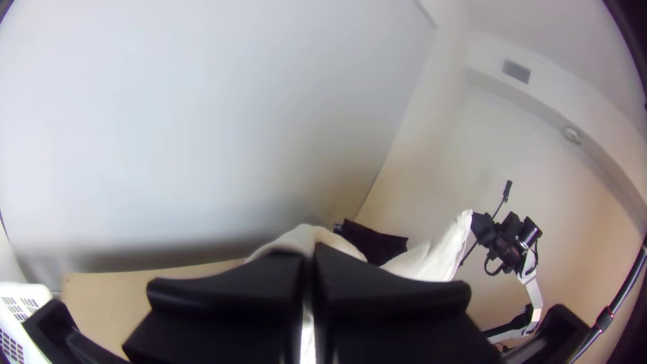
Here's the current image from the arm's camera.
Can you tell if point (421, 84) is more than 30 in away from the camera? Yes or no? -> yes
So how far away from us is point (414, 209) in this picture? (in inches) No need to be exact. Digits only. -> 60
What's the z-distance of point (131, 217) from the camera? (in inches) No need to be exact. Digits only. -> 24
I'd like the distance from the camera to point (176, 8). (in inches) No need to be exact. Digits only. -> 16
